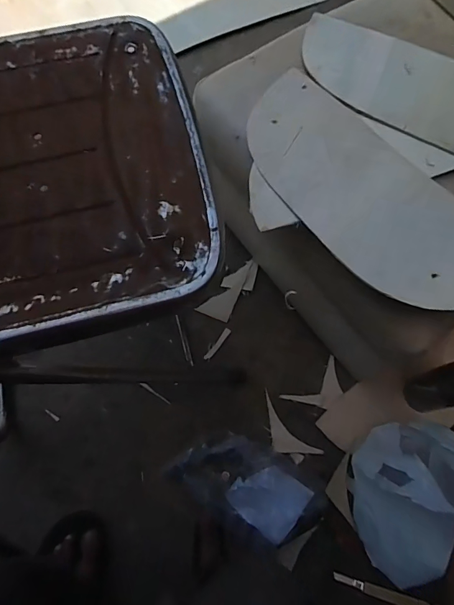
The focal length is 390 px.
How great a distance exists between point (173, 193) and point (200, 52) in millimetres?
819

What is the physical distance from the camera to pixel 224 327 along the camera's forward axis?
2.525ft

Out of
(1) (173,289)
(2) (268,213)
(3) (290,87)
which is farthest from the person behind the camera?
(3) (290,87)

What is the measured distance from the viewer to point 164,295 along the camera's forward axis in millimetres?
345

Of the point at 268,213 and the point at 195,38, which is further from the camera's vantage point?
the point at 195,38

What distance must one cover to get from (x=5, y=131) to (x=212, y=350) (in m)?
0.479

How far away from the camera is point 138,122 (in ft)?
1.356

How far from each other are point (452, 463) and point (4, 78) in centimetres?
75.2

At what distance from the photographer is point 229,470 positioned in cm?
67.6

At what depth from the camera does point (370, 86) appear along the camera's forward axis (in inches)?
22.34

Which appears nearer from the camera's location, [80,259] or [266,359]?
[80,259]

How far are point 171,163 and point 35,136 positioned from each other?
0.149m

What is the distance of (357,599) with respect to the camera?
24.83 inches

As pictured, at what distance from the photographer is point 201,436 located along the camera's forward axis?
69.0 cm

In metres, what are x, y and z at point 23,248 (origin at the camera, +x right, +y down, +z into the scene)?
(-0.189, -0.051, 0.367)

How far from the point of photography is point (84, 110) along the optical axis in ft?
1.387

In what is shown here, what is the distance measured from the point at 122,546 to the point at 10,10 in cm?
132.2

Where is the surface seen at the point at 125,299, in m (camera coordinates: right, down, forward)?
(-0.089, -0.003, 0.346)

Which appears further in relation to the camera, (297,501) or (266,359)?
(266,359)

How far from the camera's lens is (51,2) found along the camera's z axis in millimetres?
1071

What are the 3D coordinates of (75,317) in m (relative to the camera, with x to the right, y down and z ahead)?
(-0.129, 0.012, 0.337)

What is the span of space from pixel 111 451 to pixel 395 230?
575mm

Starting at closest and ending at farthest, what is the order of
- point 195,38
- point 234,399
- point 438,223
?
point 438,223
point 234,399
point 195,38
